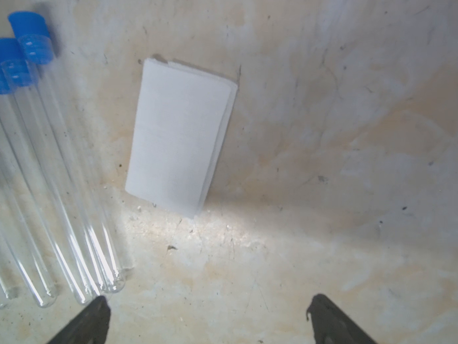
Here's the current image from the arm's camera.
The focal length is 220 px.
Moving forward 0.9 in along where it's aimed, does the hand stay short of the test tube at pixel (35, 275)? yes
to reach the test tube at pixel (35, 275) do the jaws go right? no
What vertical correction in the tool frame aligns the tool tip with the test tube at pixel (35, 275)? down: 2.1 in
